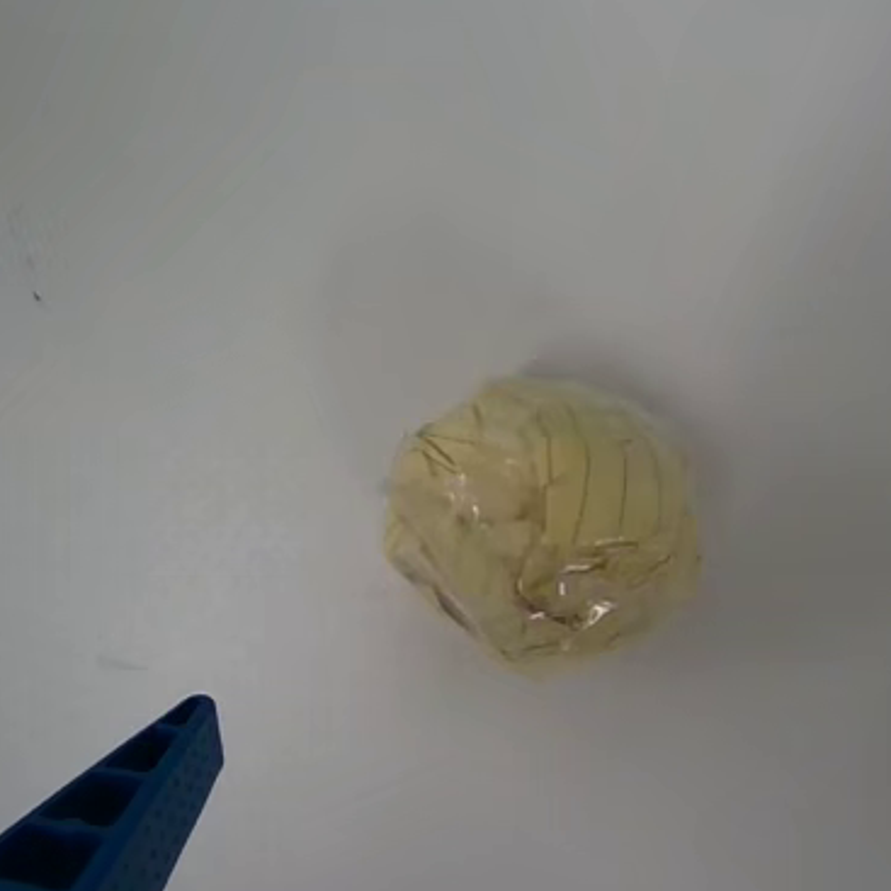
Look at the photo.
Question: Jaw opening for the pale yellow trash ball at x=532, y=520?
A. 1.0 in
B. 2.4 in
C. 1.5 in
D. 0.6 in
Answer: B.

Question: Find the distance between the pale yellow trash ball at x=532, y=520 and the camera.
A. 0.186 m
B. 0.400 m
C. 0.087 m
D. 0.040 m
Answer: A.

